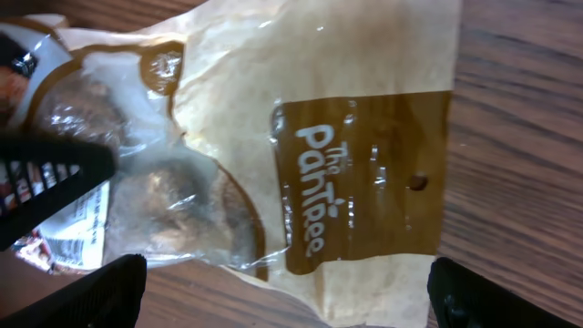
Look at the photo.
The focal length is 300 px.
the brown header at (x=361, y=146) position wrt fingertips (cm; use signs: + is right and down and forward): [3, -3, 4]
lateral correction for the white barcode sticker at (x=74, y=229) (cm; count right as positive): -11
TCP to the white barcode sticker at (x=74, y=229) along tool axis (cm): 5
